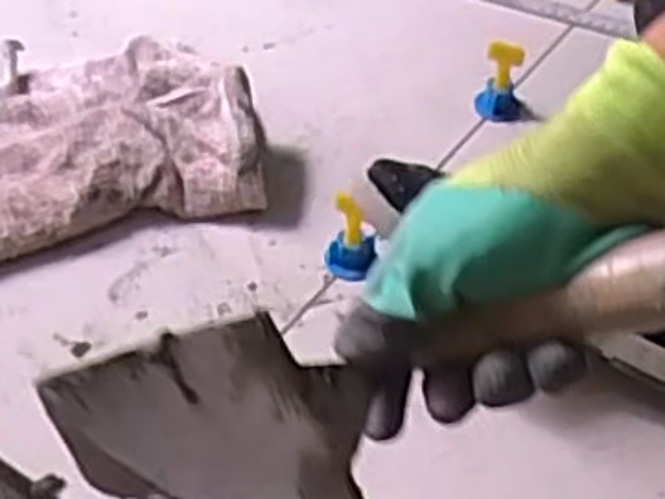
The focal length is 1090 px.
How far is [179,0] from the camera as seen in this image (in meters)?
0.860

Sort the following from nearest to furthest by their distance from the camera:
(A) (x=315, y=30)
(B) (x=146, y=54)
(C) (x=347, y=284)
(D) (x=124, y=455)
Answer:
(D) (x=124, y=455), (C) (x=347, y=284), (B) (x=146, y=54), (A) (x=315, y=30)

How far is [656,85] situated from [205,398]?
208 millimetres

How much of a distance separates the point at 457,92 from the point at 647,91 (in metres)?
0.441

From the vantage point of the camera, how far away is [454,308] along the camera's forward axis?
0.392m

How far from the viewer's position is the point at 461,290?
38.2cm

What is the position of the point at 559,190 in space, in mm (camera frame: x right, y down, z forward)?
(78, -20, 375)

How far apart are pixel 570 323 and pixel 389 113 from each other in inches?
16.82

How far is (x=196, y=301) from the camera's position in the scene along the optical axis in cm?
65.7

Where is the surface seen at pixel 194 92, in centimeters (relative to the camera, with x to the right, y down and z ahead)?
(-9.1, -10.3, 72.6)

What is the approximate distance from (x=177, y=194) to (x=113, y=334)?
10.7 cm

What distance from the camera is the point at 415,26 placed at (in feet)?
2.820

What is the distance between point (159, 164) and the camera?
2.277 ft

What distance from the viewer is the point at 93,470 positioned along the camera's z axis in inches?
20.42

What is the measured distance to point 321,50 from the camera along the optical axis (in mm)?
836

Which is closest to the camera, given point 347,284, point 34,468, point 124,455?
point 124,455

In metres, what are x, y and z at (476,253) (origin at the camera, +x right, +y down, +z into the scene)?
(0.049, 0.001, 0.374)

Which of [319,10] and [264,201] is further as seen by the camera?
[319,10]

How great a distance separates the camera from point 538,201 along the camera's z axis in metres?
0.373

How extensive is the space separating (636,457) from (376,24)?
16.39 inches

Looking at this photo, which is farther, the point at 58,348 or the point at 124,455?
the point at 58,348

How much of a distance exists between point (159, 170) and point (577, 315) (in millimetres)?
377

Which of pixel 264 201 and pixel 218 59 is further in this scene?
pixel 218 59
